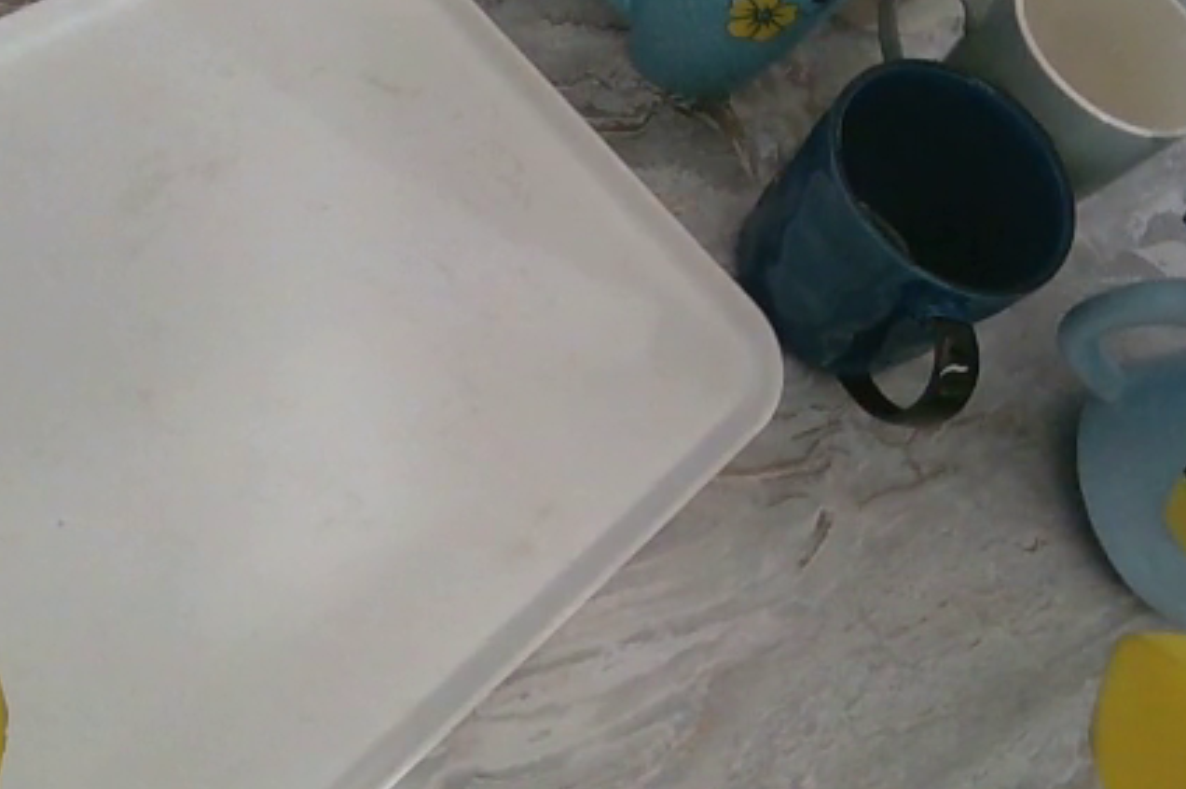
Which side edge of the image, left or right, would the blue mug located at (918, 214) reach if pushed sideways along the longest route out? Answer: left
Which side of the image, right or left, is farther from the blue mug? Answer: left
